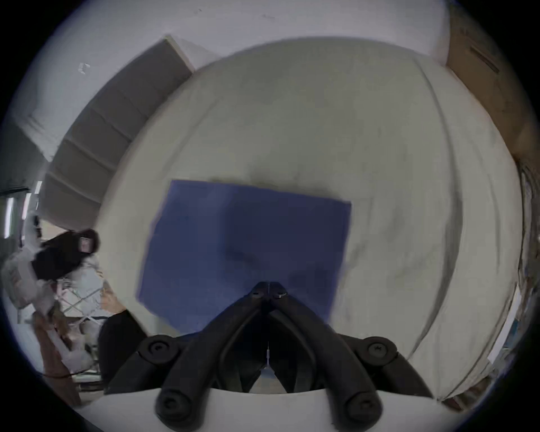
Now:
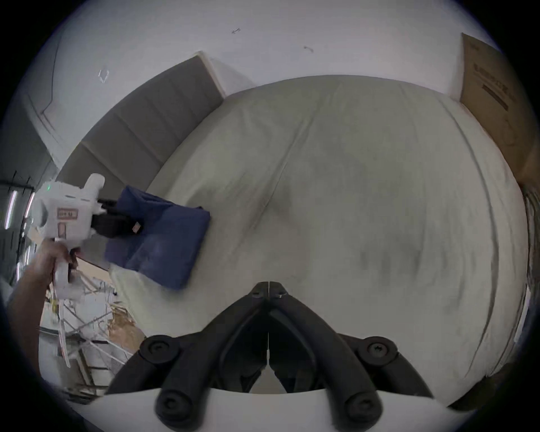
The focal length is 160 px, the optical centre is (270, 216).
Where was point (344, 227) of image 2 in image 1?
[211, 169]
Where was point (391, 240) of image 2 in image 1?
[249, 178]
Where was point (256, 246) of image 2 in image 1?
[160, 193]
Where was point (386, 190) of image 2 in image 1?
[266, 129]
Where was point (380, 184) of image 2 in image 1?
[263, 125]
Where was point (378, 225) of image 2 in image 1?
[241, 163]
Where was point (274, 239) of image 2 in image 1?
[169, 186]
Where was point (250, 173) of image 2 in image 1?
[174, 138]
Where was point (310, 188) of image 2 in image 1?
[202, 141]
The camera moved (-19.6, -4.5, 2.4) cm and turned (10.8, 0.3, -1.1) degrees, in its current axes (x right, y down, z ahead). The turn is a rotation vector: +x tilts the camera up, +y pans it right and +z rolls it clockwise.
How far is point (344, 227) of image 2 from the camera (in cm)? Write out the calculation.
Same point in image 1: (211, 169)
Lens distortion: too large to triangulate
Depth by eye ≈ 21.3 cm
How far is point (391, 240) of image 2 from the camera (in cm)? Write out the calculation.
Same point in image 1: (249, 178)
Lens distortion: too large to triangulate
Depth by eye ≈ 17.9 cm
